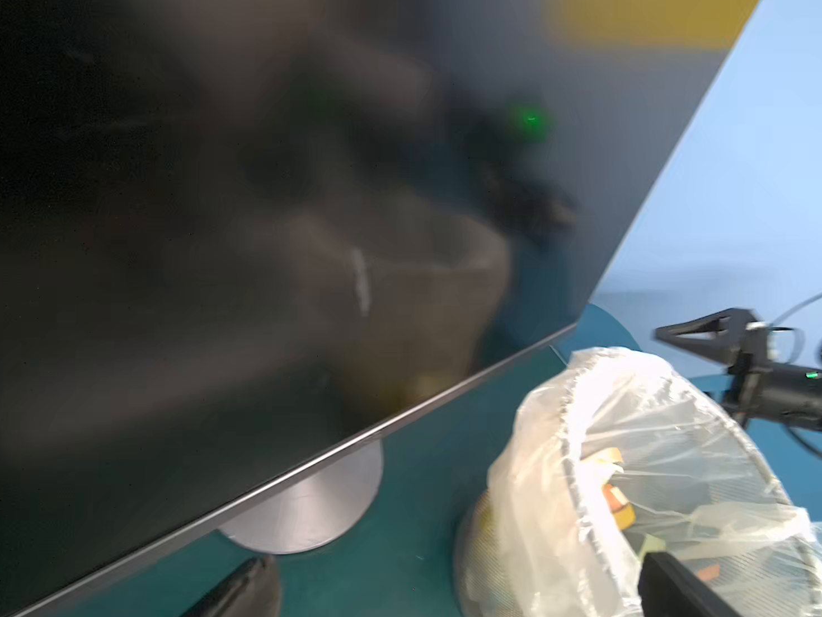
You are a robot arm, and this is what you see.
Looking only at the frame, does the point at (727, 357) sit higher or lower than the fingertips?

Higher

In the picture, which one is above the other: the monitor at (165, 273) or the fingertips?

The monitor at (165, 273)

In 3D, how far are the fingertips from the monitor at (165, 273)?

113 millimeters

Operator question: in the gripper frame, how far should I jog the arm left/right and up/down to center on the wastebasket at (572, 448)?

Right by 70 millimeters, then down by 82 millimeters

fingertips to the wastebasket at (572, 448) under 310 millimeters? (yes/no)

Yes

